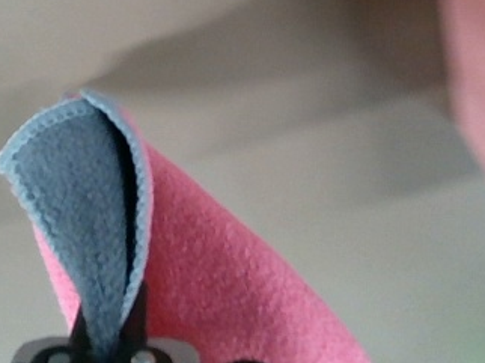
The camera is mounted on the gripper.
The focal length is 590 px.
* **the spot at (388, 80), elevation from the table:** 0 millimetres.
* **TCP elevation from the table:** 207 millimetres.
